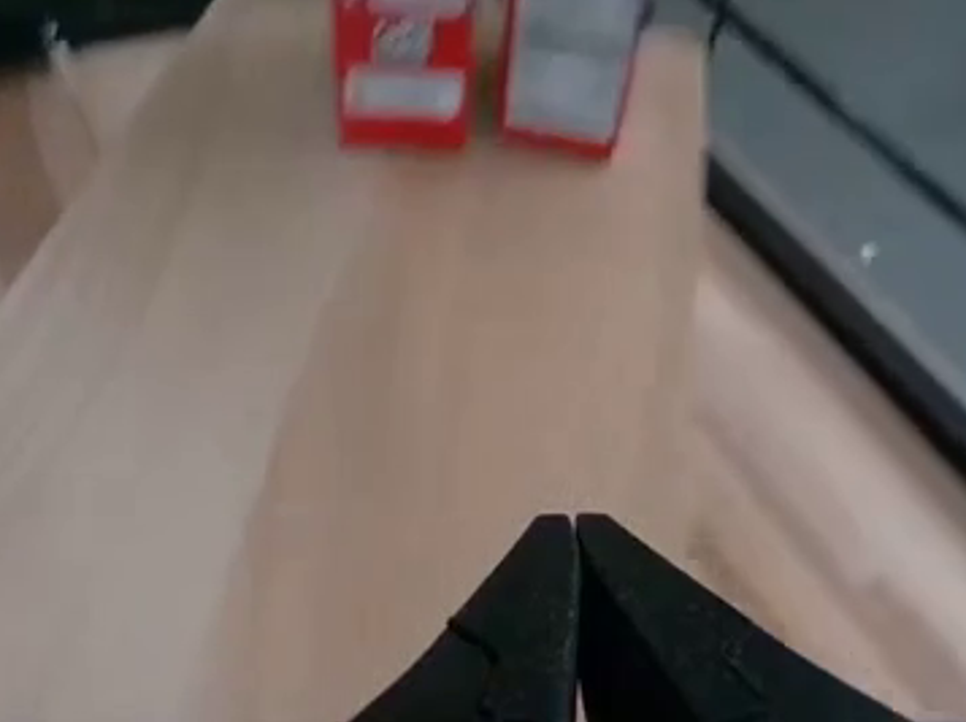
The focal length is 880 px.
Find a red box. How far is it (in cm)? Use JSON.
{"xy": [401, 9], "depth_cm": 25.8}
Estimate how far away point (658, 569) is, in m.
0.088
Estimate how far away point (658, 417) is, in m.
0.239
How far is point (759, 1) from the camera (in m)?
2.372
